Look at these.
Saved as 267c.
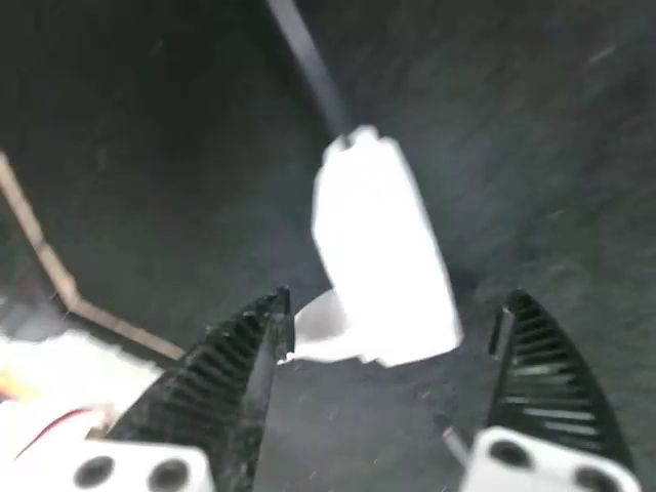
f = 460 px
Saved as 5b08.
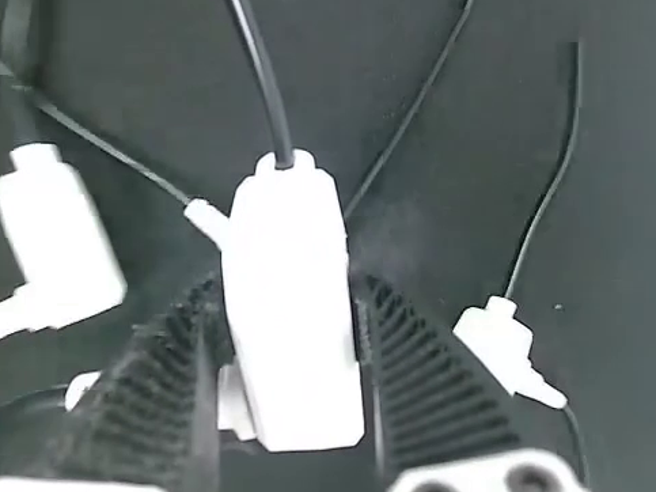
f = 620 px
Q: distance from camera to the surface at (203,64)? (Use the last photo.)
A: approximately 22 centimeters
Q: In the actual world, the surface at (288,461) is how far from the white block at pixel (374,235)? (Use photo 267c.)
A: approximately 15 centimeters
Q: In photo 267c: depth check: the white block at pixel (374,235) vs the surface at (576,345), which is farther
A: the surface at (576,345)
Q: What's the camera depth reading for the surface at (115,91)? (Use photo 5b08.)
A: approximately 21 centimeters
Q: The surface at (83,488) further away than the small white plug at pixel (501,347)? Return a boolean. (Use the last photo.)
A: false
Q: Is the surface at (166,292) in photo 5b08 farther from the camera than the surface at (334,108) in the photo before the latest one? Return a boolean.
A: true
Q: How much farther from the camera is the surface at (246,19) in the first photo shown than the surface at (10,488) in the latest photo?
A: 2 centimeters
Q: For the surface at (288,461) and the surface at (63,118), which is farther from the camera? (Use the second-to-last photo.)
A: the surface at (288,461)
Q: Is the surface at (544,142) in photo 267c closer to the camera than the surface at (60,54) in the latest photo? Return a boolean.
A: true
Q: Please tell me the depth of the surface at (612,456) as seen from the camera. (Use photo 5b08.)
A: approximately 31 centimeters
